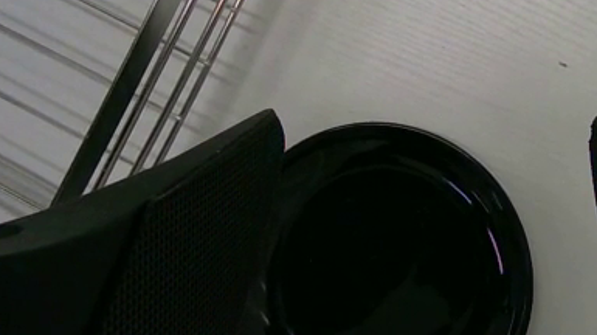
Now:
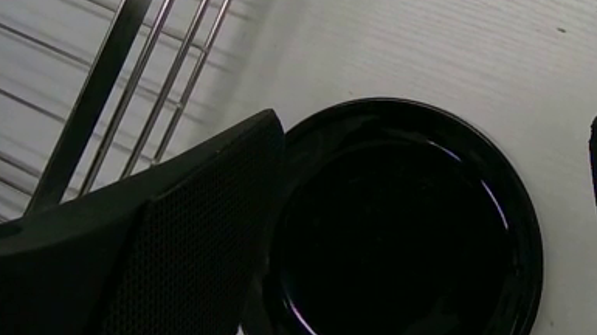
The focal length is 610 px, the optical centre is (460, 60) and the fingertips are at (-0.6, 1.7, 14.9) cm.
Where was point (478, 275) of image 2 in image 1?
[470, 299]
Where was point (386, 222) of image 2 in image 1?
[381, 243]
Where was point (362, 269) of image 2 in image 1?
[356, 288]
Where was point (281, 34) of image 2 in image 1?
[284, 49]
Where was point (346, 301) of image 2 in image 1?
[340, 319]
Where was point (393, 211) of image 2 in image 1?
[387, 233]
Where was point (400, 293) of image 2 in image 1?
[393, 313]
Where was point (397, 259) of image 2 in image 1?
[391, 280]
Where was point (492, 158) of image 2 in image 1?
[486, 188]
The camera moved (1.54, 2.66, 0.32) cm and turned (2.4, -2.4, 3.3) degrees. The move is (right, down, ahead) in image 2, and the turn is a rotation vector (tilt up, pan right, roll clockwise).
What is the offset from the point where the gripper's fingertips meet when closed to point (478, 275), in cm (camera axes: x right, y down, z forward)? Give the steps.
In image 1: (470, 299)
Lens distortion: small
Corrected for the turn = (470, 299) rotated by (-2.4, 2.4, -3.3) degrees = (511, 328)
Parallax in y = 328 - 275 = 53 px
Pixels from centre = 328 - 60 = 268 px
Depth = (focal length * move down - pixels from centre * move ahead) / parallax = (610 * 2.66 - 268 * 0.32) / 53 = (1622.6 - 85.76) / 53 = 1536.84 / 53 = 29.0 cm
Right of the camera = (x - centre x) * depth / focal length = (478 - 460) * 29.0 / 610 = 0.9 cm
Down from the camera = (y - centre y) * depth / focal length = (275 - 60) * 29.0 / 610 = 10.2 cm
Offset = (right, down, depth) - fingertips = (0.9, 10.2, 29.0) - (-0.6, 1.7, 14.9) = (1.5, 8.5, 14.1) cm
Between the fingers? no
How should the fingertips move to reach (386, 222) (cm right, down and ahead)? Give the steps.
In image 1: (381, 243)
Lens distortion: small
Corrected for the turn = (381, 243) rotated by (-2.4, 2.4, -3.3) degrees = (417, 274)
Parallax in y = 274 - 222 = 52 px
Pixels from centre = 274 - 60 = 214 px
Depth = (focal length * move down - pixels from centre * move ahead) / parallax = (610 * 2.66 - 214 * 0.32) / 52 = (1622.6 - 68.48) / 52 = 1554.12 / 52 = 29.9 cm
Right of the camera = (x - centre x) * depth / focal length = (386 - 460) * 29.9 / 610 = -3.6 cm
Down from the camera = (y - centre y) * depth / focal length = (222 - 60) * 29.9 / 610 = 7.9 cm
Offset = (right, down, depth) - fingertips = (-3.6, 7.9, 29.9) - (-0.6, 1.7, 14.9) = (-3.0, 6.2, 15.0) cm
Between the fingers? no
